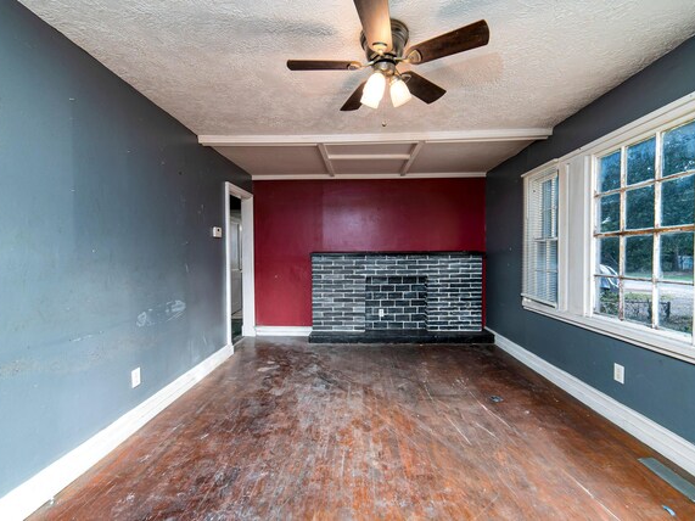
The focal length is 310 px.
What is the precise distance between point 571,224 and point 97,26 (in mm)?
3640

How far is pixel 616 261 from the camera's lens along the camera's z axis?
239 centimetres

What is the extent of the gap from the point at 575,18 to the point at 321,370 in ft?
11.0

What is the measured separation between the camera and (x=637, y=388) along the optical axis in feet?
6.92

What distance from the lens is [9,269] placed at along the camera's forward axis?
1.49 metres

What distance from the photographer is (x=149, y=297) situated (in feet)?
8.14

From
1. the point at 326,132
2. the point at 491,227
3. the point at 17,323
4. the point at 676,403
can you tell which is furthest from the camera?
the point at 491,227

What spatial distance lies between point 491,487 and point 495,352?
2513mm

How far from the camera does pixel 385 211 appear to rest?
15.7ft

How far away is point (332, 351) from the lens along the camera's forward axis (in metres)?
4.10

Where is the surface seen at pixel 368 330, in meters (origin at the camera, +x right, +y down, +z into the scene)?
(0.31, 1.05, 4.67)

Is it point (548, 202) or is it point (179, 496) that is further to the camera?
point (548, 202)

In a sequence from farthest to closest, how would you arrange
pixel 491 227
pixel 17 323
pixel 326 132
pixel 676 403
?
pixel 491 227 > pixel 326 132 > pixel 676 403 > pixel 17 323

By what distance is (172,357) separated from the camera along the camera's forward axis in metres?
2.78

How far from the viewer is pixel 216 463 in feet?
6.26

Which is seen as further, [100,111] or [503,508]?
[100,111]

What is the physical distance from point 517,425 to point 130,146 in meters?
3.47

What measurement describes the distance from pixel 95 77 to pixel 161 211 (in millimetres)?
982

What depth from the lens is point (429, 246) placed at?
478 centimetres

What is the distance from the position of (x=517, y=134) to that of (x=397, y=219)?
2033mm

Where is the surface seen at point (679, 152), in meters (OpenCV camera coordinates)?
(2.03, -0.66, 1.88)

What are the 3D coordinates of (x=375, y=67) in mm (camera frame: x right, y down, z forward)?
(152, -1037, 1683)

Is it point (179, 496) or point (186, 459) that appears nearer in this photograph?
point (179, 496)
